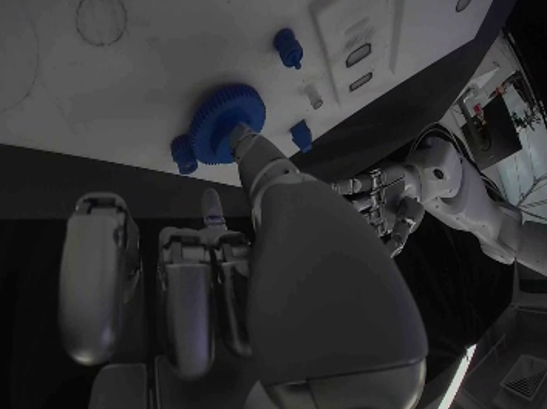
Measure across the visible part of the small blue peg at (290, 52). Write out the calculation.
True span ≈ 2.3 cm
Edge pixels: (279, 30), (299, 69)
Apparent span = sqrt((299 - 279)^2 + (69 - 30)^2) = 44 px
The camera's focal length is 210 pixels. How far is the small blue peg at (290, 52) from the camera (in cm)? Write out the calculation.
Depth = focal length * true span / apparent span = 210 * 2.3 / 44 = 11.0 cm
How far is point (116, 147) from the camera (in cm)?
12.8
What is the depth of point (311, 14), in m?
0.103
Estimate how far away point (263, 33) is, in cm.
10.6
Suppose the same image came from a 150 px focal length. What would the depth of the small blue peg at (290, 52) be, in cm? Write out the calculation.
Depth = focal length * true span / apparent span = 150 * 2.3 / 44 = 7.8 cm
